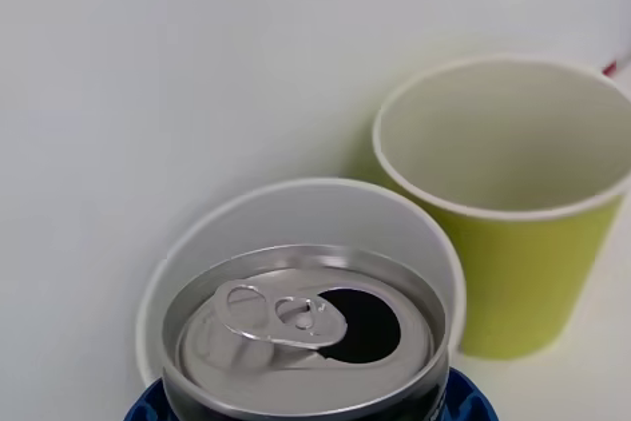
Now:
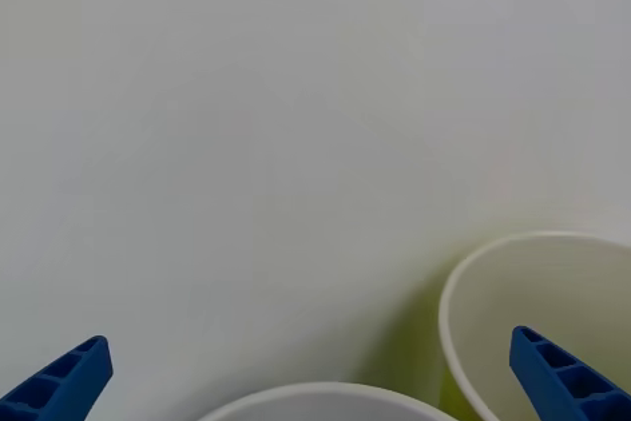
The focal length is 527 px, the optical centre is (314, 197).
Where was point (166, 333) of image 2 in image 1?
[175, 160]
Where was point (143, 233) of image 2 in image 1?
[145, 88]
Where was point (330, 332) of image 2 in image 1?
[300, 161]
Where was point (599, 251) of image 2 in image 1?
[513, 78]
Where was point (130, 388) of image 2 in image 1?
[158, 198]
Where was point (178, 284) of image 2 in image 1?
[176, 124]
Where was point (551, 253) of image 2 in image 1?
[475, 86]
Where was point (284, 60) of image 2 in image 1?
out of view
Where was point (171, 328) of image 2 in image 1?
[178, 156]
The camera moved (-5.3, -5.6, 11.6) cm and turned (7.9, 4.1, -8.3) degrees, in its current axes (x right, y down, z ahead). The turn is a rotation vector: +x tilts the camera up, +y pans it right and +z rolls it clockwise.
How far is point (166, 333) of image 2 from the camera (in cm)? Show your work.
In image 1: (175, 160)
Lens distortion: small
Corrected for the turn = (175, 160) rotated by (-7.9, -4.1, 8.3) degrees = (136, 210)
Disparity in y = 210 - 333 = -123 px
Pixels from centre = 210 - 197 = 13 px
Depth = (focal length · move down - pixels from centre · move ahead) / disparity = (527 · (-5.6) - 13 · 11.6) / (-123) = (-2951.2 - 150.8) / (-123) = -3102 / (-123) = 25.2 cm
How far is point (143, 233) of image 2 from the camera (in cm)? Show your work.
In image 1: (145, 88)
Lens distortion: small
Corrected for the turn = (145, 88) rotated by (-7.9, -4.1, 8.3) degrees = (119, 134)
Disparity in y = 134 - 233 = -99 px
Pixels from centre = 134 - 197 = -63 px
Depth = (focal length · move down - pixels from centre · move ahead) / disparity = (527 · (-5.6) - (-63) · 11.6) / (-99) = (-2951.2 - (-730.8)) / (-99) = -2220.4 / (-99) = 22.4 cm
